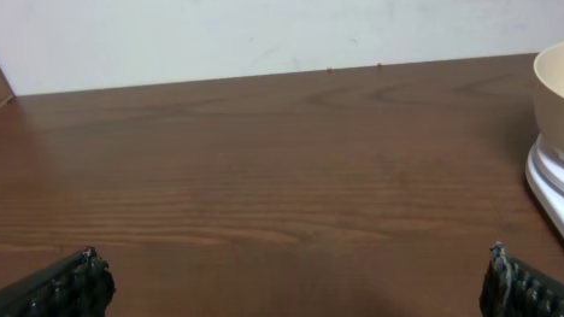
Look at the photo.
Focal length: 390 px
The distance separating the surface at column 58, row 193 and the surface at column 188, row 294 is roughly 22.7 centimetres.
The surface at column 31, row 218 appears at a camera distance of 40.4 centimetres.
By my estimate, the surface at column 263, row 145 is 45.6 centimetres from the camera.
Between the surface at column 59, row 47 and the surface at column 13, row 183, the one that comes first in depth is the surface at column 13, row 183.
The estimated depth of the surface at column 29, row 259 from the camera is 35.5 centimetres.
The distance from the camera to the surface at column 58, row 193 is 43.4 centimetres.
The surface at column 188, row 294 has a depth from the camera of 30.0 centimetres.
